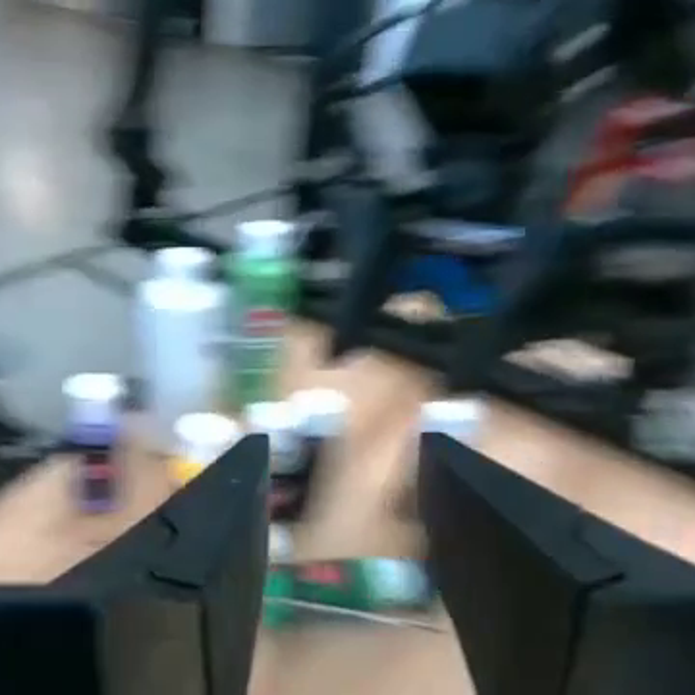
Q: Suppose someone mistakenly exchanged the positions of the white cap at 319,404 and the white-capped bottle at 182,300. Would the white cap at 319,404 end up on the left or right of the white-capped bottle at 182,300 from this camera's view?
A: Left.
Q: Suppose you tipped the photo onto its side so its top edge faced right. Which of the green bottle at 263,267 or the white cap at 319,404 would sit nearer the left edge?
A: The white cap.
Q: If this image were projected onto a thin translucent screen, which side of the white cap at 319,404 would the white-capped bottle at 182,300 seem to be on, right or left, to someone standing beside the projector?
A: Left.
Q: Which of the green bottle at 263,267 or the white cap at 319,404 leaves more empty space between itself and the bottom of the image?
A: The green bottle.
